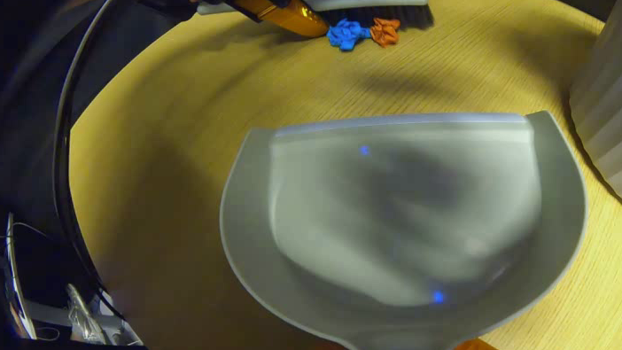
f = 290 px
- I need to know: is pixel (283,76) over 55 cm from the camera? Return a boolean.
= False
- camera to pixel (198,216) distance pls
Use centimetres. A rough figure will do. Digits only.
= 23
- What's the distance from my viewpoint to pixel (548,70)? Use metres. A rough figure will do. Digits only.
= 0.20
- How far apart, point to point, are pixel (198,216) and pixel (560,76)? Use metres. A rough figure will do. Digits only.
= 0.38
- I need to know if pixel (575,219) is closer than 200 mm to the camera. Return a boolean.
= True
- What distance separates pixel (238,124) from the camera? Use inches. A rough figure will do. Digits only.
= 10
